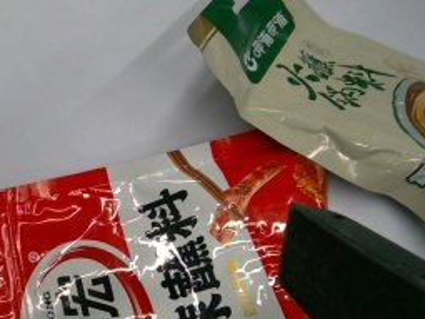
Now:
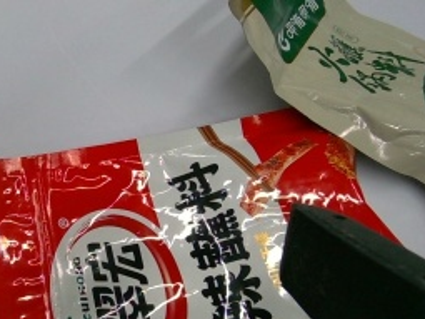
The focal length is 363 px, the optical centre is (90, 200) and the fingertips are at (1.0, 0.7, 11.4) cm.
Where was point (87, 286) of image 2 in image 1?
out of view
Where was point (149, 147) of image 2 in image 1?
[118, 175]
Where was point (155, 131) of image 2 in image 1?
[125, 157]
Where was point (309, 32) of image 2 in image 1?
[277, 49]
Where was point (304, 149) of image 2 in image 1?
[272, 172]
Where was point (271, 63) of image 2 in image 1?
[235, 87]
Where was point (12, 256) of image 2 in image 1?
out of view
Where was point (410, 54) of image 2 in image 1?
[381, 67]
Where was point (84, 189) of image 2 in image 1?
[53, 221]
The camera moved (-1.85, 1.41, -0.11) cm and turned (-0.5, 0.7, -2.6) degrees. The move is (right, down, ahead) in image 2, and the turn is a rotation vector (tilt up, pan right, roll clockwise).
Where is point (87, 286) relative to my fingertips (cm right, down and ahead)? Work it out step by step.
Same point in image 1: out of view, so can't triangulate
Depth: about 17.3 cm
Right of the camera = (x - centre x) * depth / focal length = (87 - 90) * 17.3 / 363 = -0.1 cm
Down from the camera = (y - centre y) * depth / focal length = (286 - 200) * 17.3 / 363 = 4.1 cm
From the fingertips = (right, down, depth) - fingertips = (-0.1, 4.1, 17.3) - (1.0, 0.7, 11.4) = (-1.1, 3.4, 5.9) cm
Between the fingers? no
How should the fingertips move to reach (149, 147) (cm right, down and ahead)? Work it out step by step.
Same point in image 1: (118, 175)
Lens distortion: small
Corrected for the turn = (118, 175) rotated by (0.5, -0.7, 2.6) degrees = (115, 173)
Shift in x = 115 - 149 = -34 px
Pixels from centre = 115 - 90 = 25 px
Depth = (focal length * move right - pixels from centre * move ahead) / shift = (363 * (-1.85) - 25 * (-0.11)) / (-34) = (-671.55 - (-2.75)) / (-34) = -668.8 / (-34) = 19.7 cm
Right of the camera = (x - centre x) * depth / focal length = (149 - 90) * 19.7 / 363 = 3.2 cm
Down from the camera = (y - centre y) * depth / focal length = (147 - 200) * 19.7 / 363 = -2.9 cm
From the fingertips = (right, down, depth) - fingertips = (3.2, -2.9, 19.7) - (1.0, 0.7, 11.4) = (2.2, -3.6, 8.3) cm
Between the fingers? no
